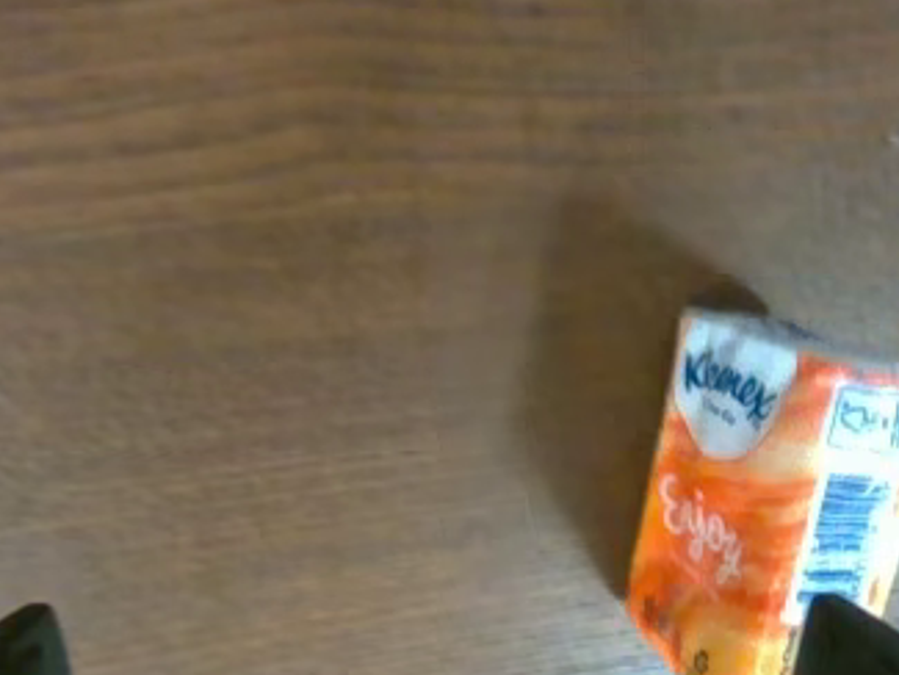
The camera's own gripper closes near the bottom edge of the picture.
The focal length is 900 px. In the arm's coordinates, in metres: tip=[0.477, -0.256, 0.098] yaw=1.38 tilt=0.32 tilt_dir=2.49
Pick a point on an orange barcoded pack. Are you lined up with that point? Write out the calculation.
Orange barcoded pack: pixel (798, 441)
Spot straight below the gripper: (365, 407)
Offset right in the image ~ 0.071 m
Offset up in the image ~ 0.005 m, ignoring height (the point only appears below the landing spot because of the viewpoint)
Image right, in the arm's axes = (cos(yaw), sin(yaw)) = (cos(1.38), sin(1.38)) = (0.190, 0.982)
Image up, in the arm's axes = (-sin(yaw), cos(yaw)) = (-0.982, 0.190)
Move = offset right * image right + offset up * image up = 0.071 * (0.190, 0.982) + 0.005 * (-0.982, 0.190) = (0.009, 0.071) m
Target = tip + move = (0.477, -0.256) + (0.009, 0.071) = (0.486, -0.185) m
Distance to move = sqrt(0.009**2 + 0.071**2) = 0.072 m
Lined up (within 0.02 m)? 0.072 >= 0.02, so no
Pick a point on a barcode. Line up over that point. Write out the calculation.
Barcode: pixel (839, 546)
Spot straight below the gripper: (365, 407)
Offset right in the image ~ 0.080 m
Offset up in the image ~ -0.015 m
Image right, in the arm's axes = (cos(yaw), sin(yaw)) = (cos(1.38), sin(1.38)) = (0.190, 0.982)
Image up, in the arm's axes = (-sin(yaw), cos(yaw)) = (-0.982, 0.190)
Move = offset right * image right + offset up * image up = 0.080 * (0.190, 0.982) + (-0.015) * (-0.982, 0.190) = (0.030, 0.076) m
Target = tip + move = (0.477, -0.256) + (0.030, 0.076) = (0.507, -0.180) m
Distance to move = sqrt(0.030**2 + 0.076**2) = 0.082 m
Lined up before moving (within 0.02 m)? 0.082 >= 0.02, so no
